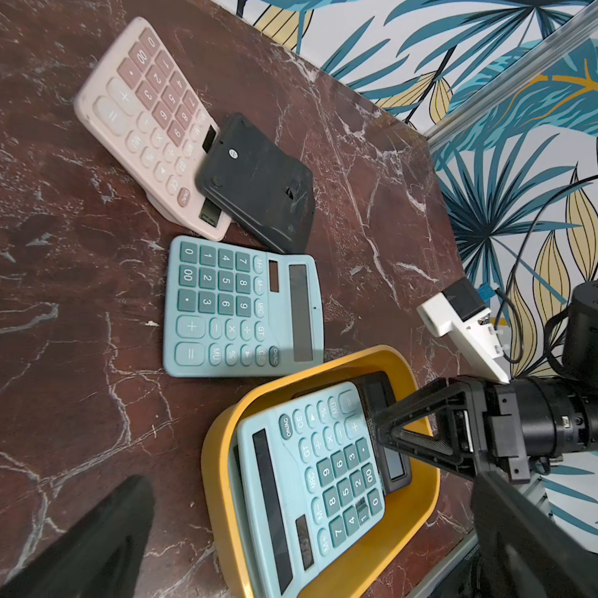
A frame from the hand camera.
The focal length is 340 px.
1. Sideways direction to move the gripper away from the storage box located at (357, 567)?
Left.
2. Would going 0.2 m forward take the gripper's fingertips beyond the storage box located at (357, 567)? Yes or no?
Yes.
3. Is the pink calculator positioned left of the gripper? Yes or no?
Yes.
4. With the pink calculator as the fixed target, is the storage box located at (357, 567) moved down or up in the image?
Up.
